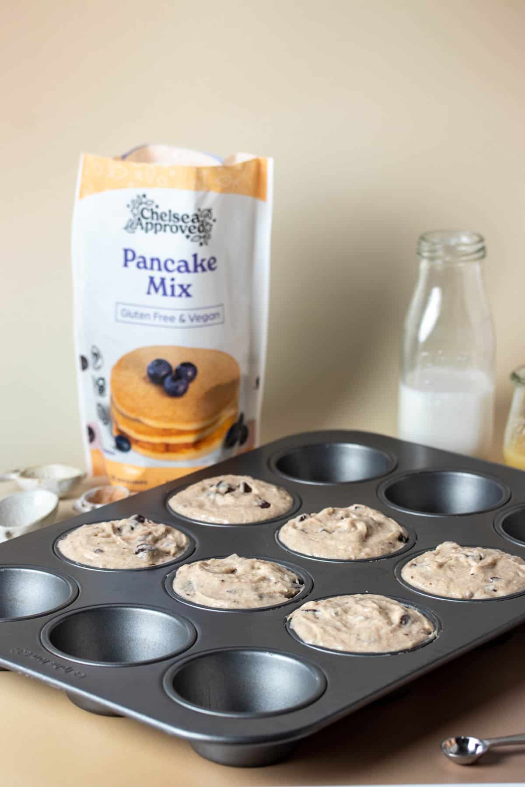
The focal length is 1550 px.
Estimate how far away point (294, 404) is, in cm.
111.7
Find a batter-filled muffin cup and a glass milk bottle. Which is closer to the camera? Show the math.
Batter-filled muffin cup: pixel (360, 625), depth ≈ 76.9 cm
Glass milk bottle: pixel (449, 349), depth ≈ 102.2 cm
Comparison: 76.9 < 102.2
Answer: batter-filled muffin cup
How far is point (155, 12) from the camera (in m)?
1.02
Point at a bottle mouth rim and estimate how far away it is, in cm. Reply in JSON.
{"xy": [451, 245], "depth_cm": 100.2}
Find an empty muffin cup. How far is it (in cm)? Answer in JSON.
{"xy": [244, 683], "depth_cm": 75.9}
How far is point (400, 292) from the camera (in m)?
1.10
